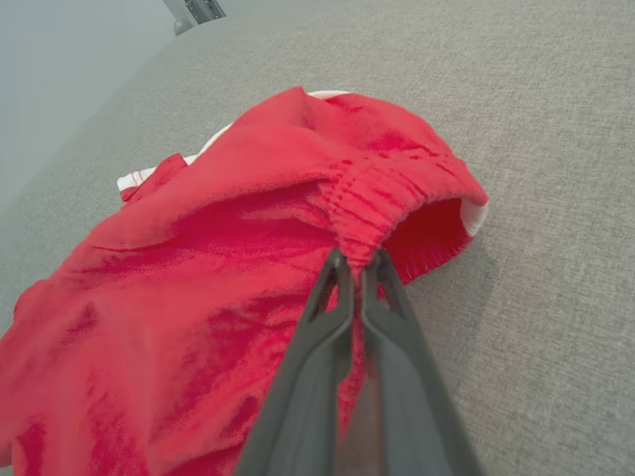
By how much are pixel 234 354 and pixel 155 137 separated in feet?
0.93

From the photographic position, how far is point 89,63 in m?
0.82

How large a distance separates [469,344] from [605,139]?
12.0 centimetres

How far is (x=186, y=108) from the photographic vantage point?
0.39 meters

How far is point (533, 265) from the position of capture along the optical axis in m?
0.17

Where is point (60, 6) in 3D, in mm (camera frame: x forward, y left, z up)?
(761, 475, 428)

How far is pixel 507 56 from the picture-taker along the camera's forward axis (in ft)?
0.82

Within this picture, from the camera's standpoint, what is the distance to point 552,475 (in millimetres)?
133

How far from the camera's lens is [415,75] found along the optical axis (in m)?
0.27

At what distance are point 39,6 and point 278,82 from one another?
0.68 meters

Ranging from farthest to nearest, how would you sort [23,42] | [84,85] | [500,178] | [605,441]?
[84,85]
[23,42]
[500,178]
[605,441]

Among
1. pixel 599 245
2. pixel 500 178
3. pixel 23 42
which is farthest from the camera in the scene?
pixel 23 42

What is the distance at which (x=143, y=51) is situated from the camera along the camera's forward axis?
893 millimetres

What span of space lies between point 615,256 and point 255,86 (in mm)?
293

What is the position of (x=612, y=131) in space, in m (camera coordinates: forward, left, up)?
(0.189, -0.142, 0.051)

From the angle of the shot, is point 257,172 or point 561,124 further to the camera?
point 561,124

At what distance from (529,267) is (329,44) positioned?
26.3 centimetres

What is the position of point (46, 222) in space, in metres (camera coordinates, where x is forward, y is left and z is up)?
(0.385, 0.245, 0.014)

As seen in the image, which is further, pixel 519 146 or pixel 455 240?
pixel 519 146

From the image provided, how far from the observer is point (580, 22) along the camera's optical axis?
0.809ft

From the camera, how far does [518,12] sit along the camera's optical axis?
0.28 meters

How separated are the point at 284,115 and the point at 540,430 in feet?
0.49

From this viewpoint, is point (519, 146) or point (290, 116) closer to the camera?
point (290, 116)
